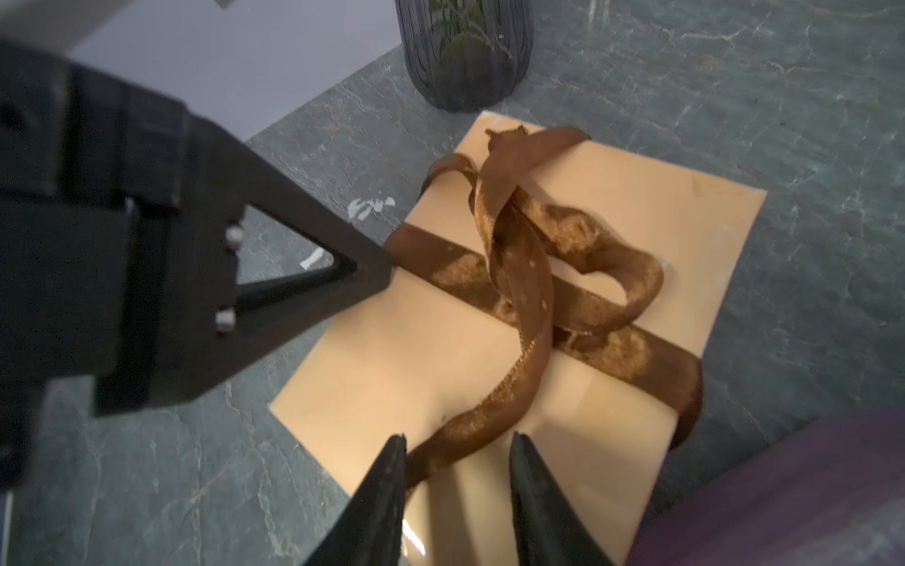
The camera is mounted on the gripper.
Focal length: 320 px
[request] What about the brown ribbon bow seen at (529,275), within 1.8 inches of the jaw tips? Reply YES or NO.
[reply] NO.
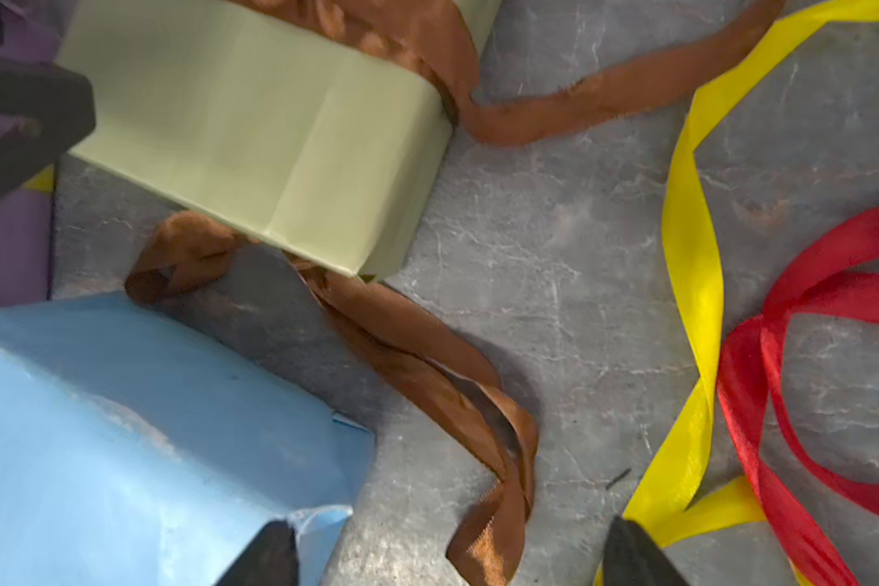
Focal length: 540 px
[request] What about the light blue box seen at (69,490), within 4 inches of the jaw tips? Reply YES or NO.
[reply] NO.
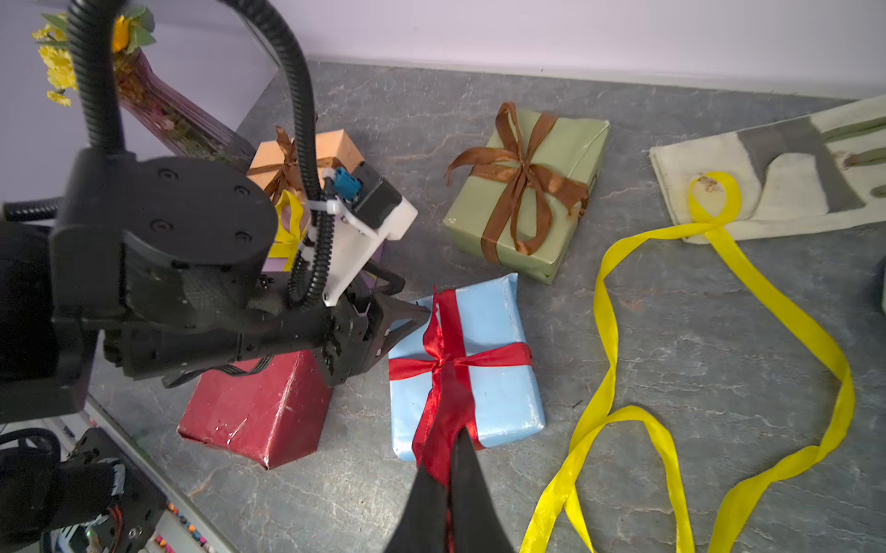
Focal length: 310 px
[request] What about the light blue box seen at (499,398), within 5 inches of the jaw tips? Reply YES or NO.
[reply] NO.
